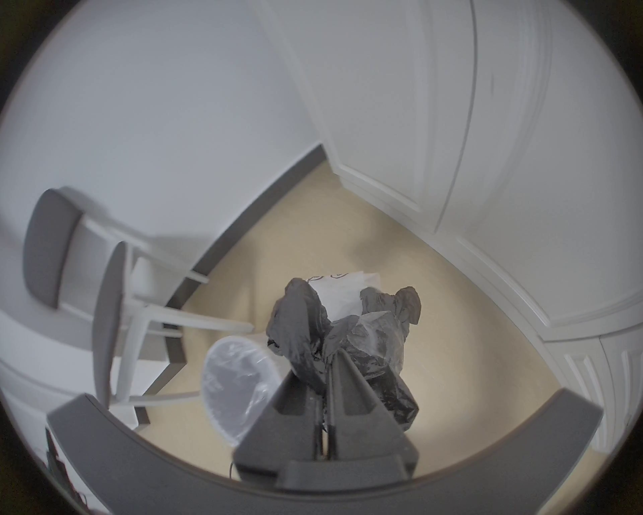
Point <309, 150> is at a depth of 27.2 inches.
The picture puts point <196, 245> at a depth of 25.1 inches.
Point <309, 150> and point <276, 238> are 16.5 inches apart.
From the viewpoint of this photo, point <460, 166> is 7.8 inches away.
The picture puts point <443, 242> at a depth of 14.7 inches.
